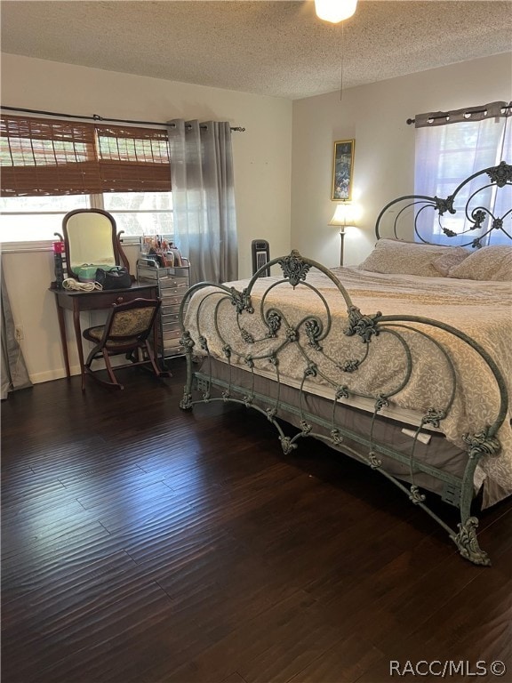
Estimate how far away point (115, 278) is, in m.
3.848
